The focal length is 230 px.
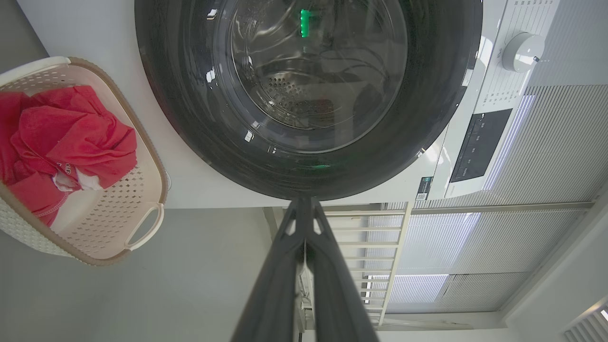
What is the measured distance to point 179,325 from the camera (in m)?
0.67

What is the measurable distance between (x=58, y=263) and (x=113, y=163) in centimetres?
22.6

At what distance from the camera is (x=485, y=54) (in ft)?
1.07

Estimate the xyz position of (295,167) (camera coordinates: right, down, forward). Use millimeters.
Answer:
(-18, 3, 430)

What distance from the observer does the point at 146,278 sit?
1.839 ft

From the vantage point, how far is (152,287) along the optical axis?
0.58m

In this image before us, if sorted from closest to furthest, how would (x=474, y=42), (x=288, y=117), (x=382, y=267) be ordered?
1. (x=474, y=42)
2. (x=288, y=117)
3. (x=382, y=267)

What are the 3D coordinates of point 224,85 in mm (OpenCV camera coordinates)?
(-139, -139, 395)

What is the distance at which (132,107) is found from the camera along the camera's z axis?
0.41m

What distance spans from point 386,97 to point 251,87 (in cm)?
23.6

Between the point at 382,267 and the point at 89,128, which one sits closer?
the point at 89,128

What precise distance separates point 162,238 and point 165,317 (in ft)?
0.71

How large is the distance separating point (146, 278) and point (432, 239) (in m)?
1.98

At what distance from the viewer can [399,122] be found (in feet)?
1.23

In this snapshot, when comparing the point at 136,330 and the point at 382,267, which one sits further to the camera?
the point at 382,267

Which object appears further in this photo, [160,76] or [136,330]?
[136,330]

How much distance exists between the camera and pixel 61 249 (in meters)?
0.30

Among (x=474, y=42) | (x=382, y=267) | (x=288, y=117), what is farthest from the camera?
(x=382, y=267)

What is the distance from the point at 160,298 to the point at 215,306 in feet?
1.12

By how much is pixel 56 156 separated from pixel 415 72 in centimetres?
49.6

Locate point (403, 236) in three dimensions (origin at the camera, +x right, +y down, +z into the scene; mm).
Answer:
(770, 548, 1797)

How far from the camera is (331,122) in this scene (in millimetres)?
429

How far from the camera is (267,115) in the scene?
1.429ft
